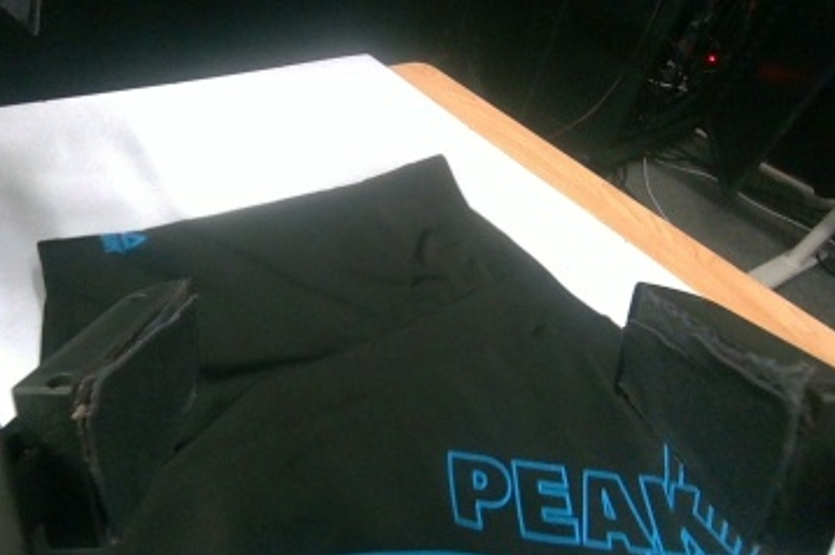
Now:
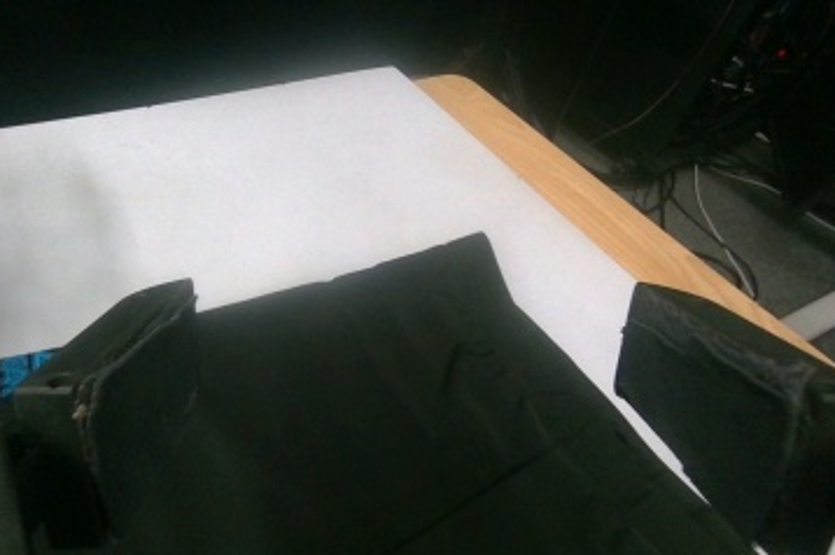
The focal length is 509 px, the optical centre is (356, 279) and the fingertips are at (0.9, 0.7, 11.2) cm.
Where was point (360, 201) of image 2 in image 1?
[346, 146]
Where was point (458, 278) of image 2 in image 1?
[419, 191]
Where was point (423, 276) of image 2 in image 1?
[387, 191]
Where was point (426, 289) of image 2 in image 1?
[390, 202]
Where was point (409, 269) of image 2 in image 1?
[375, 186]
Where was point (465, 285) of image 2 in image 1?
[426, 197]
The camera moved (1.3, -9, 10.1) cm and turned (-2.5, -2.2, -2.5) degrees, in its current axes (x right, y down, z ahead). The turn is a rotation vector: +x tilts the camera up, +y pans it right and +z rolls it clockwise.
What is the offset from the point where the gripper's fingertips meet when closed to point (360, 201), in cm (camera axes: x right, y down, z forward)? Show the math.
In image 1: (346, 146)
Lens distortion: small
Corrected for the turn = (346, 146) rotated by (2.5, 2.2, 2.5) degrees = (372, 122)
Parallax in y = 122 - 201 = -79 px
Pixels from centre = 122 - 279 = -157 px
Depth = (focal length * move down - pixels from centre * move ahead) / parallax = (509 * (-9) - (-157) * 10.1) / (-79) = (-4581 - (-1585.7)) / (-79) = -2995.3 / (-79) = 37.9 cm
Right of the camera = (x - centre x) * depth / focal length = (360 - 356) * 37.9 / 509 = 0.3 cm
Down from the camera = (y - centre y) * depth / focal length = (201 - 279) * 37.9 / 509 = -5.8 cm
Offset = (right, down, depth) - fingertips = (0.3, -5.8, 37.9) - (0.9, 0.7, 11.2) = (-0.6, -6.5, 26.7) cm
Is that point where the fingertips would close? no
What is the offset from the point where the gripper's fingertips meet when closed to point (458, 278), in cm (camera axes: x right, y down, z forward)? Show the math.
In image 1: (419, 191)
Lens distortion: small
Corrected for the turn = (419, 191) rotated by (2.5, 2.2, 2.5) degrees = (444, 171)
Parallax in y = 171 - 278 = -107 px
Pixels from centre = 171 - 279 = -108 px
Depth = (focal length * move down - pixels from centre * move ahead) / parallax = (509 * (-9) - (-108) * 10.1) / (-107) = (-4581 - (-1090.8)) / (-107) = -3490.2 / (-107) = 32.6 cm
Right of the camera = (x - centre x) * depth / focal length = (458 - 356) * 32.6 / 509 = 6.5 cm
Down from the camera = (y - centre y) * depth / focal length = (278 - 279) * 32.6 / 509 = -0.1 cm
Offset = (right, down, depth) - fingertips = (6.5, -0.1, 32.6) - (0.9, 0.7, 11.2) = (5.6, -0.8, 21.4) cm
Is that point where the fingertips would close? no
